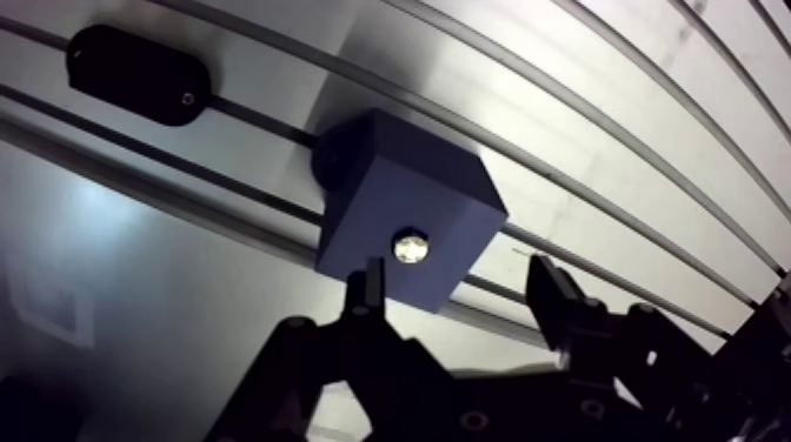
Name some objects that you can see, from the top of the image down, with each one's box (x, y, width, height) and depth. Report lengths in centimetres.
- black plastic part: [66, 25, 146, 101], 23.2 cm
- blue box: [312, 110, 195, 203], 20.6 cm
- black plastic part: [311, 115, 62, 78], 26.5 cm

